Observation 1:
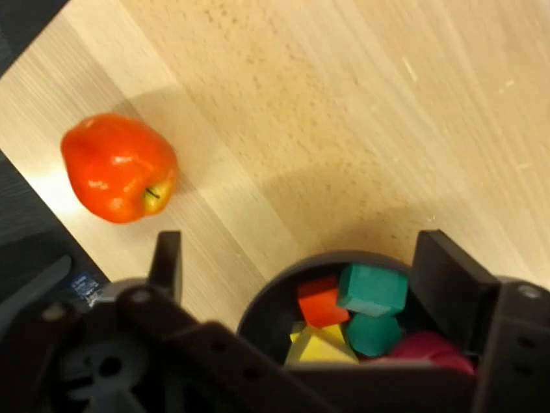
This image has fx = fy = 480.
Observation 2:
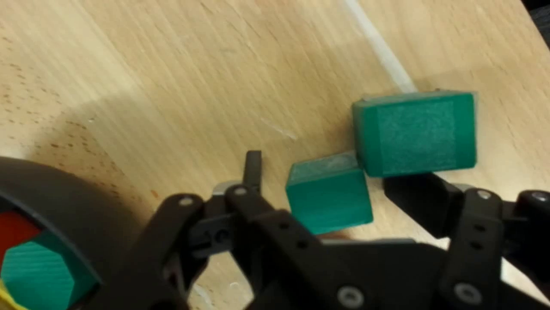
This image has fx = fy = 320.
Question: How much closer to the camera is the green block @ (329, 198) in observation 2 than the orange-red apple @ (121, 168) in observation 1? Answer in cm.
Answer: 19.7 centimetres

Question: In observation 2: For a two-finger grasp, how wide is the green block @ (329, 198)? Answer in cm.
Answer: 3.2 centimetres

